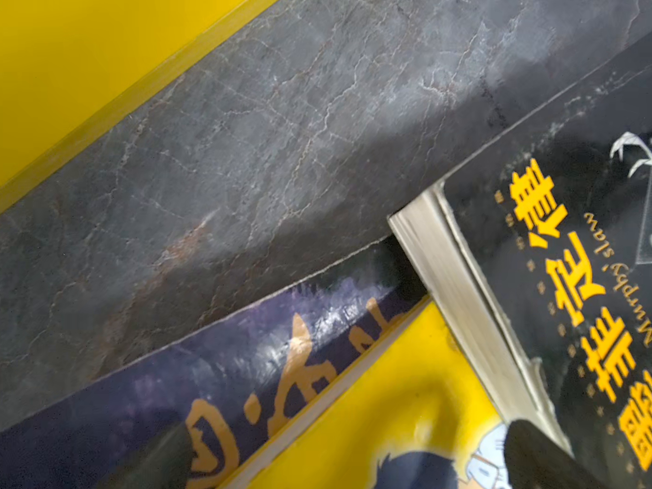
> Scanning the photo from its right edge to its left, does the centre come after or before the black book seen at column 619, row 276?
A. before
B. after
B.
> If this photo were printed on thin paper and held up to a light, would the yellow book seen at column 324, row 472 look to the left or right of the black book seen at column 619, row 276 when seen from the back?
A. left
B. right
B.
